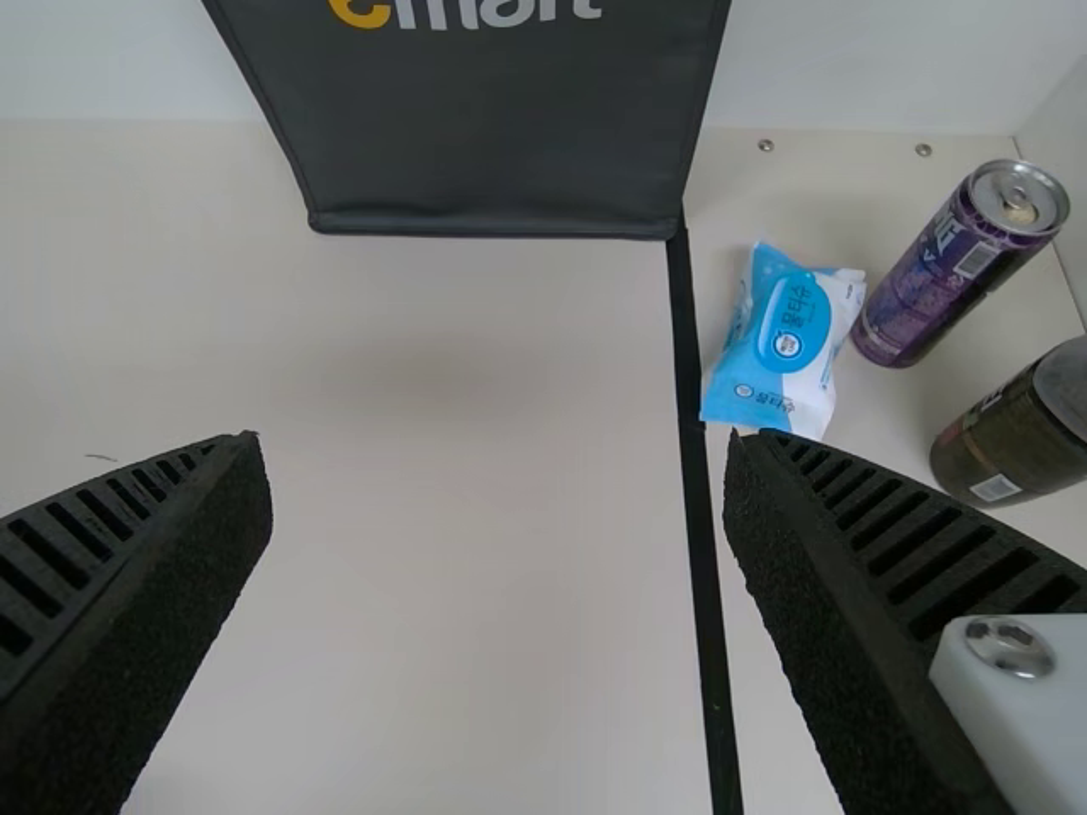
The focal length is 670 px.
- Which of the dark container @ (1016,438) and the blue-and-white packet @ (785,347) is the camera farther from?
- The blue-and-white packet
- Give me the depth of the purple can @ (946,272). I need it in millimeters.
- About 411 mm
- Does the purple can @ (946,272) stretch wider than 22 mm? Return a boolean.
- True
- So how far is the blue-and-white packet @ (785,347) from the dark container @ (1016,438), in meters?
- About 0.141 m
